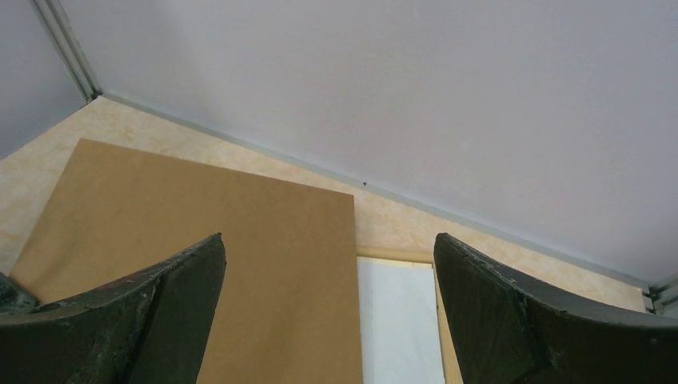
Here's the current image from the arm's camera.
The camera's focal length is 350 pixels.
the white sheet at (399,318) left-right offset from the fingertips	right: 91 millimeters
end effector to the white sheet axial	105 millimeters
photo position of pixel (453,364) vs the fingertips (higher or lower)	lower
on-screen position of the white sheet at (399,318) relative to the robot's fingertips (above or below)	below
